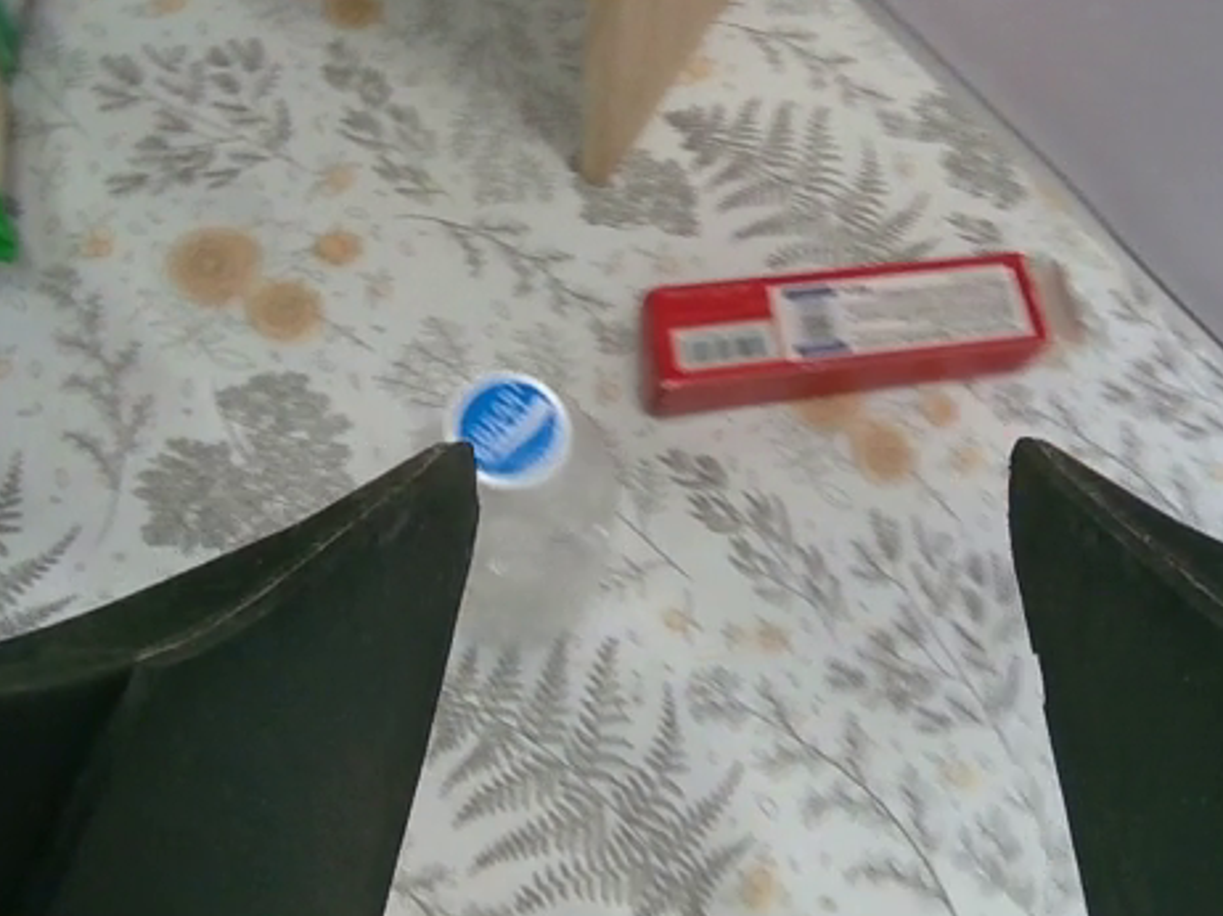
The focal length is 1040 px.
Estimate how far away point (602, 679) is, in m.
0.429
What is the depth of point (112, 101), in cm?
49.9
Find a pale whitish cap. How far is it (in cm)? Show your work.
Location: (517, 424)
Edges: (476, 382), (549, 476)
Size in the image = √((549 - 476)² + (476 - 382)²) = 119 px
Physical size ≈ 2.9 cm
Depth = focal length × physical size / size in the image = 1040 × 2.9 / 119 = 25.3 cm
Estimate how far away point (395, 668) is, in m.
0.115
